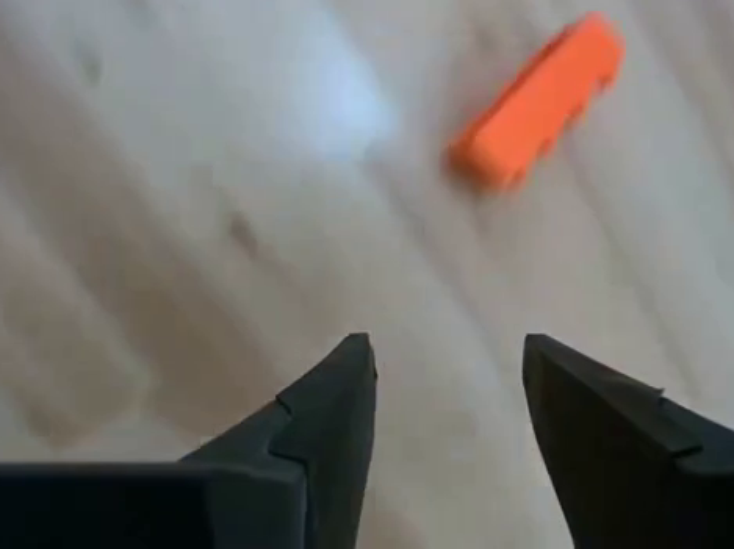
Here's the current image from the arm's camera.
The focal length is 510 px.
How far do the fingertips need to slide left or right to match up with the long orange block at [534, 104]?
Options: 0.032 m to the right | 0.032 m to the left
0.032 m to the right
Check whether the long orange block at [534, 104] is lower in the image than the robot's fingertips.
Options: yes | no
no
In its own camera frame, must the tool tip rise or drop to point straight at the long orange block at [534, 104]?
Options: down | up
up
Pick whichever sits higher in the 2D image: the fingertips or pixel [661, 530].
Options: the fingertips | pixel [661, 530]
the fingertips
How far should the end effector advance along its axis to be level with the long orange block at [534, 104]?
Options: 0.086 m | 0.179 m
0.086 m
